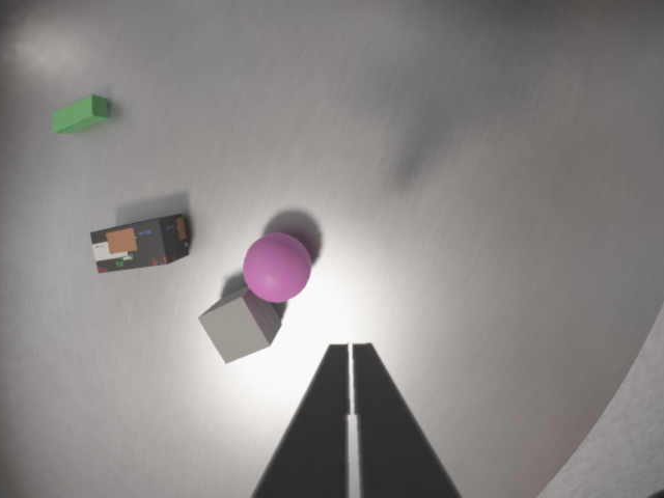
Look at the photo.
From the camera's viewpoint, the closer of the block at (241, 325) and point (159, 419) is the block at (241, 325).
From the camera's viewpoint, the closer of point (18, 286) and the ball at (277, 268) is the ball at (277, 268).
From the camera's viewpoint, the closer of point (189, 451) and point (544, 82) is point (544, 82).
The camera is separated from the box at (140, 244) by 21.1 cm.
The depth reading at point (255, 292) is 20.4 cm.
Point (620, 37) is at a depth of 17.8 cm.
